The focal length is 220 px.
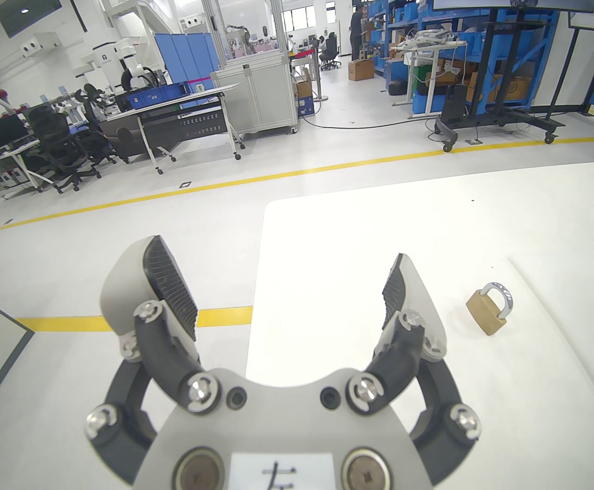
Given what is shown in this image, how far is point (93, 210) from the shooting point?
8.133 ft

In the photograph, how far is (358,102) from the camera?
3857 millimetres

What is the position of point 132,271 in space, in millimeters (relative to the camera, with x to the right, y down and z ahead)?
(-62, 11, 87)

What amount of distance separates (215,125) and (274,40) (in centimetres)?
130.4

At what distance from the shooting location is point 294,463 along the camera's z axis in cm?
4.7

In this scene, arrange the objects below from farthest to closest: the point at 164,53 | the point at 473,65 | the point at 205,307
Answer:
the point at 164,53 > the point at 473,65 > the point at 205,307

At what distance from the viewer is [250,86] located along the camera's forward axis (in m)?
2.886

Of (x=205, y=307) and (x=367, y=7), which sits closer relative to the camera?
(x=205, y=307)

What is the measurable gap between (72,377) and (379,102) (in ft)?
15.721

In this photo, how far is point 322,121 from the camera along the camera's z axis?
3387 mm

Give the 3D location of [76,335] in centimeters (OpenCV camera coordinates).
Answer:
(-130.5, 55.3, 128.0)

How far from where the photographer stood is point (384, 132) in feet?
8.674

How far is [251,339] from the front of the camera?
30.7cm

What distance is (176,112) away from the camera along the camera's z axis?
275.2 cm

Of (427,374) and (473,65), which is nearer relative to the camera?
(427,374)

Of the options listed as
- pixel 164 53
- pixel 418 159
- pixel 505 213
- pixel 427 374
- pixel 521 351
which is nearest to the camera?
pixel 427 374

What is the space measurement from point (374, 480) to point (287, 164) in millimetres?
2644

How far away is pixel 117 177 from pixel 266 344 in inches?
156.67

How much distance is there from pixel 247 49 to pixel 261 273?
3612 mm

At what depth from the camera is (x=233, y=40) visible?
2.792 meters

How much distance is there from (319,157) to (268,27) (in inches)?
84.06

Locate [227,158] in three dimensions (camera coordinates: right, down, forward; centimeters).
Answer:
(-80.7, -113.0, 289.0)

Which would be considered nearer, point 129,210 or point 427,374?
point 427,374
